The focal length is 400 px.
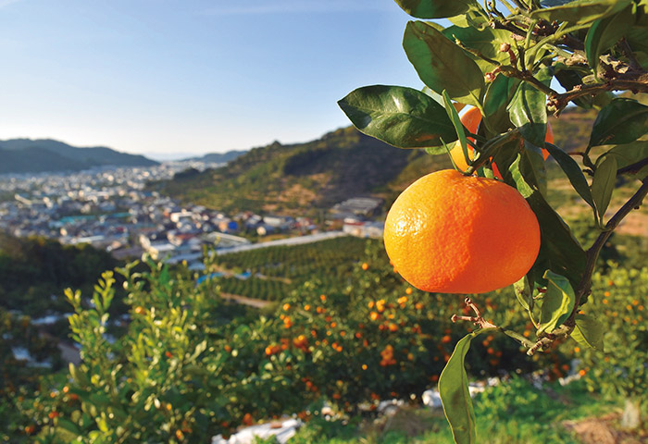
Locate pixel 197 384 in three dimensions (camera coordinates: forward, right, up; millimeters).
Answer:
(1103, -350, -450)

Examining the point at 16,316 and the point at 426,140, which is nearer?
the point at 426,140

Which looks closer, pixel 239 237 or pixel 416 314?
pixel 416 314

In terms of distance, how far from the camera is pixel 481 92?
0.91 feet

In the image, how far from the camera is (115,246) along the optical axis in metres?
25.2

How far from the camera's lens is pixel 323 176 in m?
33.9

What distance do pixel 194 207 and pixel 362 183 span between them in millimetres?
15314

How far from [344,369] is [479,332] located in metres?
1.86

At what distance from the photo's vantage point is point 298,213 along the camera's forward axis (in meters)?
33.2

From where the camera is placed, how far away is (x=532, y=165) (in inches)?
10.2

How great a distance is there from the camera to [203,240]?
89.5 ft

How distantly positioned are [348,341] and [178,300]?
0.98m

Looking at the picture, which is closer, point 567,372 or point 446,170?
point 446,170

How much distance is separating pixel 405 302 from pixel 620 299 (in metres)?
1.19

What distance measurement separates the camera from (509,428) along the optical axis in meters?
1.66

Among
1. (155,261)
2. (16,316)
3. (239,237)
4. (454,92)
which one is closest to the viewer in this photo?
(454,92)

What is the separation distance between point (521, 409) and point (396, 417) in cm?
63

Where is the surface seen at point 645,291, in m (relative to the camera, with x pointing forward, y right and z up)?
(2.20, 1.78, -0.39)

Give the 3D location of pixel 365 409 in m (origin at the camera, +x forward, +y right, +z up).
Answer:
(2.29, 0.24, -1.08)

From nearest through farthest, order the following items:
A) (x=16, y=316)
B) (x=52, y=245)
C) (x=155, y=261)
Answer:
1. (x=155, y=261)
2. (x=16, y=316)
3. (x=52, y=245)

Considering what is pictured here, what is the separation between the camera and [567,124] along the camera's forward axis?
1688 cm

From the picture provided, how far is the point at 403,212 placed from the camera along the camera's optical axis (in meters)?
0.28

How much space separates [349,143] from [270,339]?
3290cm
